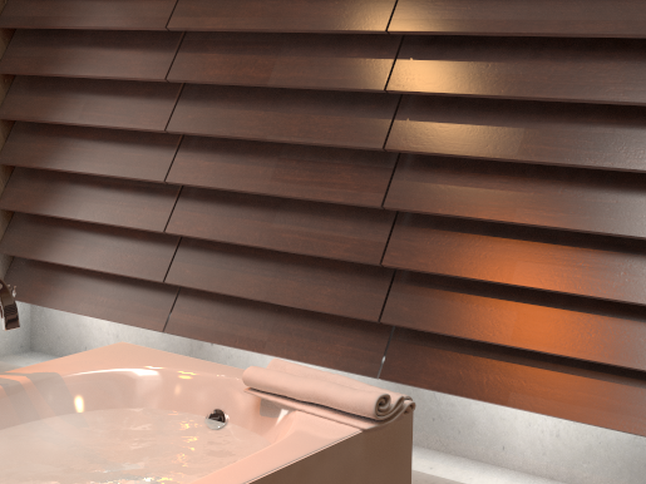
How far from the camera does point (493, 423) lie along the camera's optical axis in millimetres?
3662

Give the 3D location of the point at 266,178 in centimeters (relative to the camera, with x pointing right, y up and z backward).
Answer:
(-20, 22, -393)

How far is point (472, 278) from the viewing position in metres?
3.44

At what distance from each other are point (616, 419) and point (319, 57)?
60.5 inches

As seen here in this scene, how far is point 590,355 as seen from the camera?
3.23m

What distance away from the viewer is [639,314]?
319cm

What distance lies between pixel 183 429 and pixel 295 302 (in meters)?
1.37

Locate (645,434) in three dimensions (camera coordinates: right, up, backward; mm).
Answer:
(917, -549, -3147)

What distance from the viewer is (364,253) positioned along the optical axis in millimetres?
3694

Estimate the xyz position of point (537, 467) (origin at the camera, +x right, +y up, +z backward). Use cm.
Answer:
(69, -72, -358)

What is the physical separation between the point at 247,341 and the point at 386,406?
70.8 inches

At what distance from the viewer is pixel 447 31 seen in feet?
11.1

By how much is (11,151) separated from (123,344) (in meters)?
2.10

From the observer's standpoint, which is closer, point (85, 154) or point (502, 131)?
point (502, 131)

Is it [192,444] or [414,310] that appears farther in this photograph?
[414,310]

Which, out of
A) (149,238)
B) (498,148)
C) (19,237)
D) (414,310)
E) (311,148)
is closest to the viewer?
(498,148)

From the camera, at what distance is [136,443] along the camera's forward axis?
2.46m

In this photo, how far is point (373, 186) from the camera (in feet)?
12.0

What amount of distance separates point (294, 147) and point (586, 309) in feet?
3.98

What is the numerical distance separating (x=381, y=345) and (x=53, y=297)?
160cm

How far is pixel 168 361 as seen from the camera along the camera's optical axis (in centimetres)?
277

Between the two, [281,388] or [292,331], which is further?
[292,331]

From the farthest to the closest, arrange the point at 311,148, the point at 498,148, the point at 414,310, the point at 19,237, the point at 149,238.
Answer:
1. the point at 19,237
2. the point at 149,238
3. the point at 311,148
4. the point at 414,310
5. the point at 498,148
